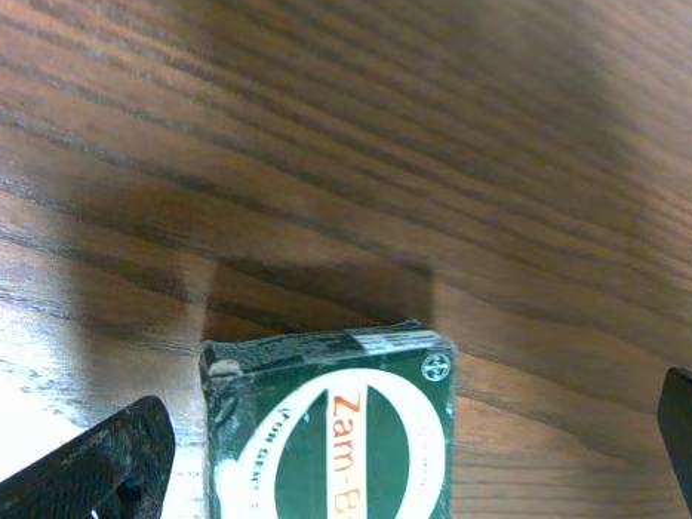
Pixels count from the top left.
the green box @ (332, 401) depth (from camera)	11 centimetres
